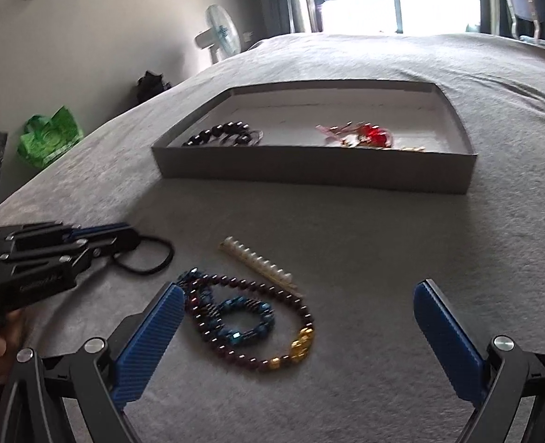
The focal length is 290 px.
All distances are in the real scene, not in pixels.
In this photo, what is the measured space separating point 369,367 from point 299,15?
274.3 cm

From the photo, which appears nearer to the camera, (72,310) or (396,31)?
(72,310)

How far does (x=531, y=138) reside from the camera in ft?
0.707

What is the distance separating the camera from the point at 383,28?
7.043 feet

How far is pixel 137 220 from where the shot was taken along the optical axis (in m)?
0.235

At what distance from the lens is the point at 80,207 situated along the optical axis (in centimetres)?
27.2

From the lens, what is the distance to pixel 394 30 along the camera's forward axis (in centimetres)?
201.4

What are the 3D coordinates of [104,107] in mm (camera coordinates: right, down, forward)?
(-953, -612, 1311)

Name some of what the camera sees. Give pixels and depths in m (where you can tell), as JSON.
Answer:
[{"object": "green bag", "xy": [49, 136]}, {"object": "fan", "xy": [218, 29], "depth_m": 1.511}, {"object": "black bead bracelet", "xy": [219, 132]}, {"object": "black hair tie", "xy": [151, 260]}, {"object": "pearl hair clip", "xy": [260, 264], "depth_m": 0.171}, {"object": "shallow grey box", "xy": [314, 173], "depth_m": 0.220}]

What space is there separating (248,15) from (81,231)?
2622mm

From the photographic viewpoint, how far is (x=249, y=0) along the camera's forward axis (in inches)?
79.46

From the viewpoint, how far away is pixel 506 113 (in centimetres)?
26.5

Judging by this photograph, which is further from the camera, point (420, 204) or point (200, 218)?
point (200, 218)

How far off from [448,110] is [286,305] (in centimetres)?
25.7

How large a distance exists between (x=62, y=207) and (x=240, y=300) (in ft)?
0.926

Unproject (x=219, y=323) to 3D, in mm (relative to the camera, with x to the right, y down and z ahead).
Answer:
(-28, 52, 140)

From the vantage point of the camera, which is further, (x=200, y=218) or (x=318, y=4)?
(x=318, y=4)

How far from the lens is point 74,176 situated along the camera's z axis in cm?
34.7
